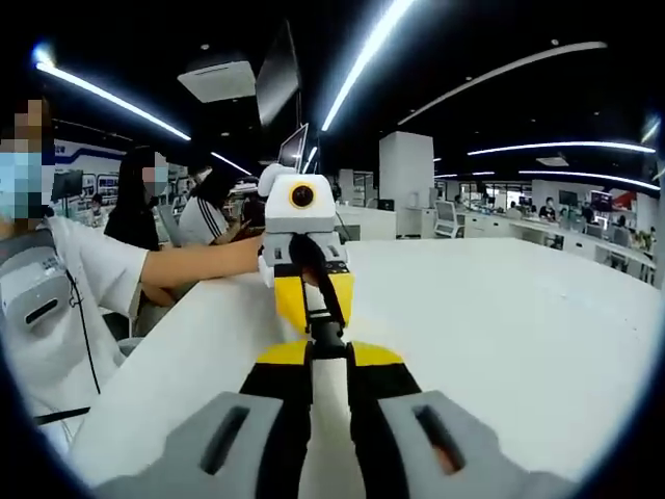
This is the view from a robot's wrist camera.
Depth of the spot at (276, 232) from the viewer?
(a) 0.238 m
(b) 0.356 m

a

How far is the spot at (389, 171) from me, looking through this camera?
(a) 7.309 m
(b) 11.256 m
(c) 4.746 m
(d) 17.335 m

c

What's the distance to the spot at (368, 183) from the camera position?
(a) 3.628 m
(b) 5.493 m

b

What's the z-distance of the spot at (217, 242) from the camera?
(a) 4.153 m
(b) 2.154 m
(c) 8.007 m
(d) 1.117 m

d

